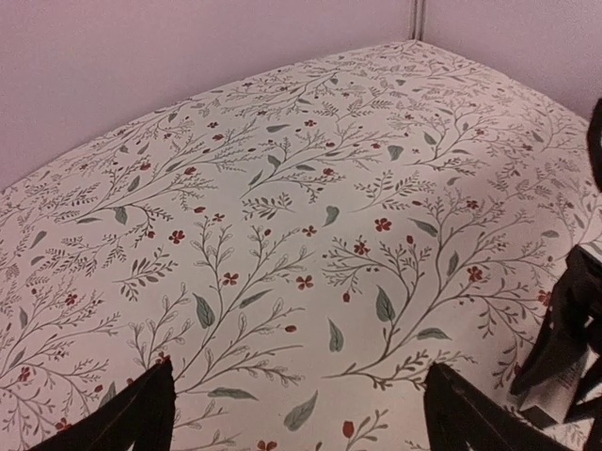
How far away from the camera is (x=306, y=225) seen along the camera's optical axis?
29.8 centimetres

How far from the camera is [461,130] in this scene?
39.7 centimetres

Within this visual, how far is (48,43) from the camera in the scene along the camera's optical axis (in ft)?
1.102

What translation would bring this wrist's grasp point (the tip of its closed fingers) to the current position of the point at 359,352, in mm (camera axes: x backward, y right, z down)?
(-117, 43, 41)

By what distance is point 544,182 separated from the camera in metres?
0.316

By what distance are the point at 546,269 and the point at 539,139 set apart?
0.257m

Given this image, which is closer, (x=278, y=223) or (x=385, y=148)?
(x=278, y=223)

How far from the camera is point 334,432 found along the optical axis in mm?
174

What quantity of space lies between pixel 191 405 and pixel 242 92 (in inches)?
18.89

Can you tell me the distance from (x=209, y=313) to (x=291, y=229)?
0.106 m

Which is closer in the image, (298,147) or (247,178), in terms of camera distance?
(247,178)

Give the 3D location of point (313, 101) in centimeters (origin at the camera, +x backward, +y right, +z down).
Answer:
(-47.0, 2.3, -18.6)

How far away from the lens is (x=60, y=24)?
13.04 inches

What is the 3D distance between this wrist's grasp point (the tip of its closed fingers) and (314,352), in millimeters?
128

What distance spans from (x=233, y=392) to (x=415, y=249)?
0.188m

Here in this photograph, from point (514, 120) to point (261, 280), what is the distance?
46.1 cm

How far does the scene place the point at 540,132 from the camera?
39.6cm

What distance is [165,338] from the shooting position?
8.92 inches

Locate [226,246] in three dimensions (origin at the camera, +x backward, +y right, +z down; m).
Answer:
(-0.287, -0.066, 0.023)

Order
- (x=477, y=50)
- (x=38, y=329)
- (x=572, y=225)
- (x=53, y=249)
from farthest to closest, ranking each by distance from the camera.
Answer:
(x=477, y=50) → (x=53, y=249) → (x=572, y=225) → (x=38, y=329)

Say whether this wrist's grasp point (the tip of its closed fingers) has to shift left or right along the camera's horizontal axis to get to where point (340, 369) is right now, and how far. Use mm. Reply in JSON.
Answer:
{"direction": "right", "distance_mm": 28}

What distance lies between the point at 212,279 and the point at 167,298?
42 millimetres

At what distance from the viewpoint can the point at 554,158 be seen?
0.349 m

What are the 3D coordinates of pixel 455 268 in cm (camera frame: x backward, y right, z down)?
(-25.1, 13.4, 4.0)

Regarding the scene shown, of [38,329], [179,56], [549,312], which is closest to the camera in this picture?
[549,312]

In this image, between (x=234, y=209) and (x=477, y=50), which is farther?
(x=477, y=50)

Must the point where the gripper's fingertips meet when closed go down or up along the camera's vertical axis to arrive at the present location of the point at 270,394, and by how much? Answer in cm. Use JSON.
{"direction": "down", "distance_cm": 6.5}
